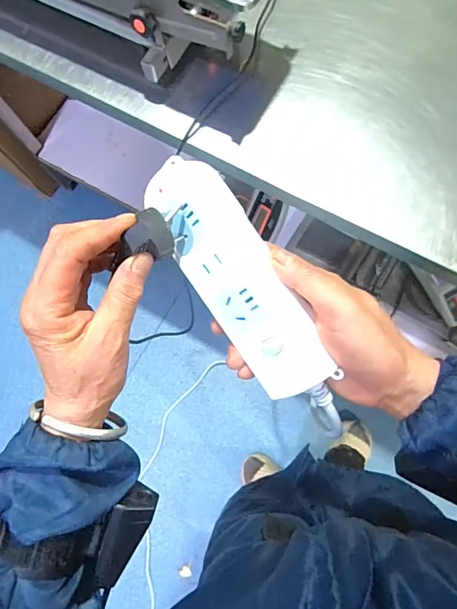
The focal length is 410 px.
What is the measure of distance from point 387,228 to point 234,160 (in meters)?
0.253

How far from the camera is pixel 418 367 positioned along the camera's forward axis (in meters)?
0.244

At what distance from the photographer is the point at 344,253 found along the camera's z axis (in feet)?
3.456

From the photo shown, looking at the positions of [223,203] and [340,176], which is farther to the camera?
[340,176]

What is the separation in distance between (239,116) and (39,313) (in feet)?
1.727

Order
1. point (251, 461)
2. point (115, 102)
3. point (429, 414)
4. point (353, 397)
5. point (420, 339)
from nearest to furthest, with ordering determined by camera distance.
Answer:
point (429, 414) → point (353, 397) → point (115, 102) → point (420, 339) → point (251, 461)

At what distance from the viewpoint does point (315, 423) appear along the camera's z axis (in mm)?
1206

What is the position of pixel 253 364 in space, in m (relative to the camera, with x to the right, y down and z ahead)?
(0.017, 0.041, 0.278)

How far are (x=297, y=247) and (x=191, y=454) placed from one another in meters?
0.678

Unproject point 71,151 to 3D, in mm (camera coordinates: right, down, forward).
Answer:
(-466, -454, 1216)

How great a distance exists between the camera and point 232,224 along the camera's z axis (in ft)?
0.857

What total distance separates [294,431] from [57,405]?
1.051 metres

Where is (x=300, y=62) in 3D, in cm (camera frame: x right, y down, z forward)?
(11.4, -38.6, 65.3)

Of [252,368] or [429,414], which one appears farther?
[252,368]

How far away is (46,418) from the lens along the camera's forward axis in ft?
0.844

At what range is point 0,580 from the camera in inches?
9.73

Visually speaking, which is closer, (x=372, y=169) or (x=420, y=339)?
(x=372, y=169)

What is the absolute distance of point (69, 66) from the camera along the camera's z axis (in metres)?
0.689

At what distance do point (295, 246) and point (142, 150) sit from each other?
55.0 centimetres

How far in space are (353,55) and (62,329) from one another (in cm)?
65.0

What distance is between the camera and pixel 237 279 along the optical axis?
26.0cm

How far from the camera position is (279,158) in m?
0.635

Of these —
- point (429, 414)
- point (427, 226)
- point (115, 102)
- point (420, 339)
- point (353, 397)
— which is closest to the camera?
point (429, 414)
